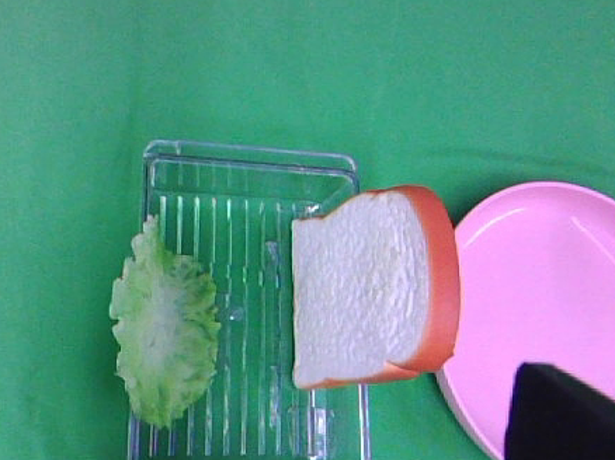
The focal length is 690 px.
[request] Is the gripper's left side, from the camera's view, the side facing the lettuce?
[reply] yes
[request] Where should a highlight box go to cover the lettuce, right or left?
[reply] left
